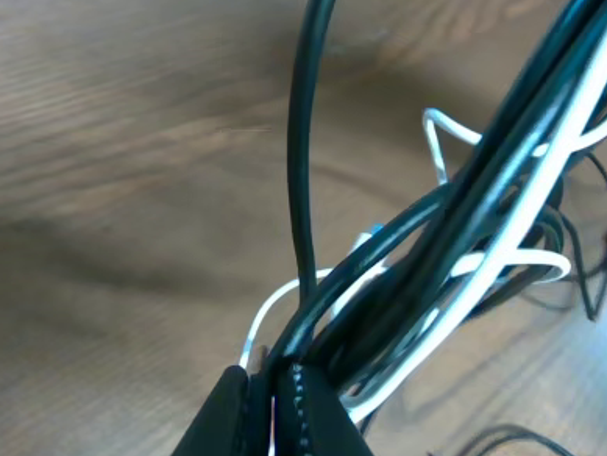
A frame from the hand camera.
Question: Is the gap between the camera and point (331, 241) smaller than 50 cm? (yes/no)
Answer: yes

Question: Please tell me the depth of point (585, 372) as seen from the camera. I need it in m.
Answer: Depth: 0.412 m.

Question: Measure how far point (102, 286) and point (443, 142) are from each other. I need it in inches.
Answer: They're about 12.6 in apart.

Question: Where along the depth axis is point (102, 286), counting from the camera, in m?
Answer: About 0.307 m.

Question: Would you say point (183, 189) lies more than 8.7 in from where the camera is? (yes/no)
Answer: yes

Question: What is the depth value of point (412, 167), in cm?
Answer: The camera is 44.2 cm from point (412, 167).

